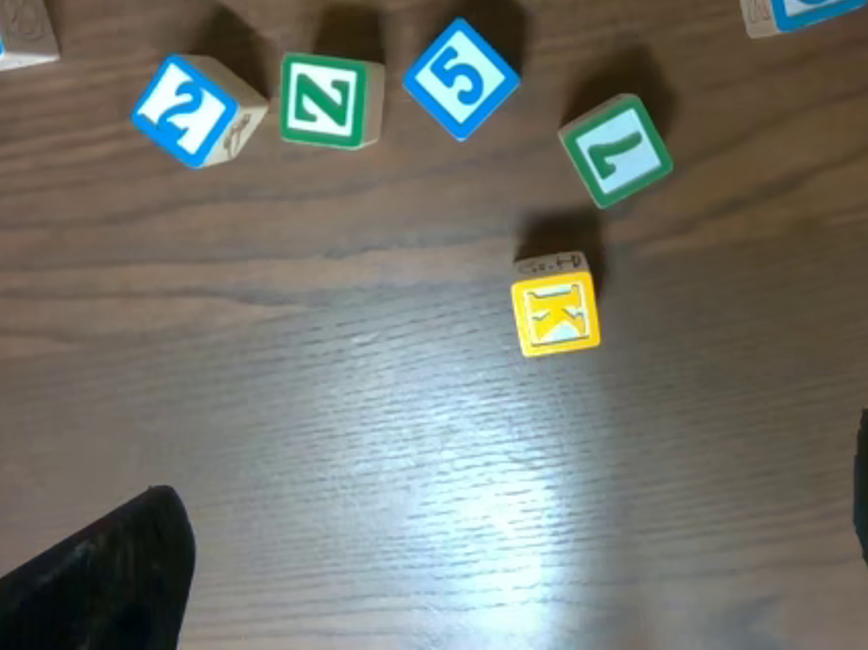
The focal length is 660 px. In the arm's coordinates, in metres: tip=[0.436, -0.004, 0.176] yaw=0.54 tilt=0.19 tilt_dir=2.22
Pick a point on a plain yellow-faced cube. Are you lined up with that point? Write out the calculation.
Plain yellow-faced cube: pixel (555, 305)
Going straight down, the gripper lands at: (513, 273)
Offset right in the picture ≈ 0.016 m
Offset up in the picture ≈ -0.011 m
Picture right, in the arm's axes = (cos(yaw), sin(yaw)) = (cos(0.54), sin(0.54)) = (0.858, 0.514)
Picture up, in the arm's axes = (-sin(yaw), cos(yaw)) = (-0.514, 0.858)
Move = offset right · picture right + offset up · picture up = 0.016 · (0.858, 0.514) + (-0.011) · (-0.514, 0.858) = (0.019, -0.001) m
Goal = tip + move = (0.436, -0.004) + (0.019, -0.001) = (0.455, -0.005) m
Distance to move = √(0.019² + (-0.001)²) = 0.019 m
Lined up (within 0.02 m)? 0.019 < 0.02, so yes
